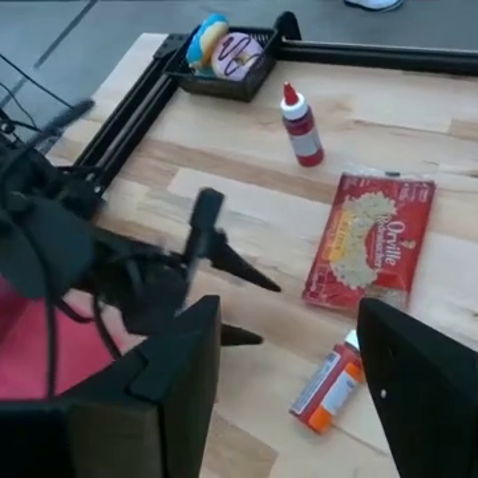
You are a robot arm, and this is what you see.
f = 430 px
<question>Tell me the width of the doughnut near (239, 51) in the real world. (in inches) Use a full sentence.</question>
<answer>From the image, the width of the doughnut near (239, 51) is estimated at 2 inches.</answer>
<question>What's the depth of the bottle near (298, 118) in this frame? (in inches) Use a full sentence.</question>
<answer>The bottle near (298, 118) has a depth from the camera of 19 inches.</answer>
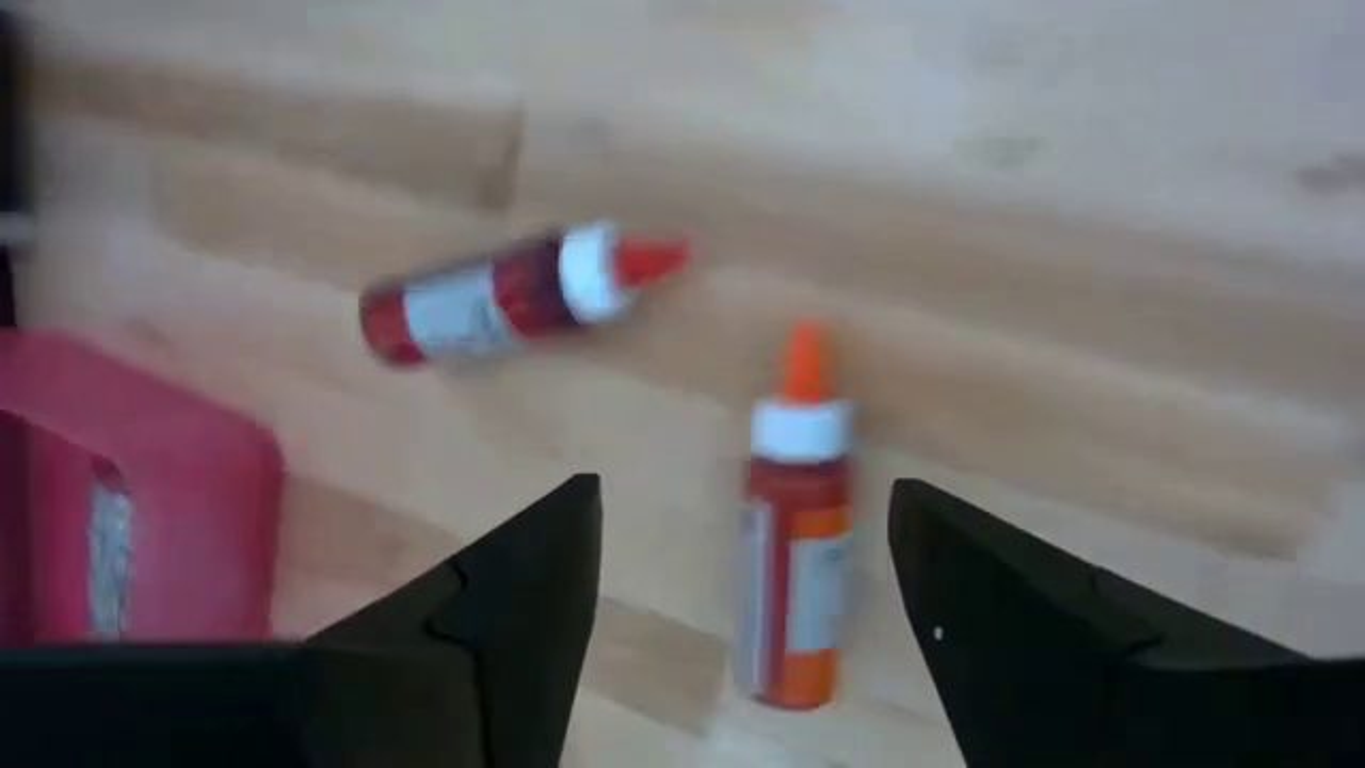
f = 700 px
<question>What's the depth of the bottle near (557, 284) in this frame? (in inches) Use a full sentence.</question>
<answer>The bottle near (557, 284) has a depth from the camera of 9 inches.</answer>
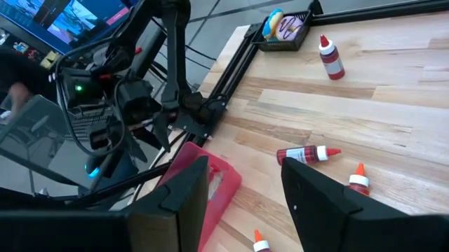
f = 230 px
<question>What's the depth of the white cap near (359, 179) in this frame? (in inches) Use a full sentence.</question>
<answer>The white cap near (359, 179) has a depth from the camera of 14 inches.</answer>
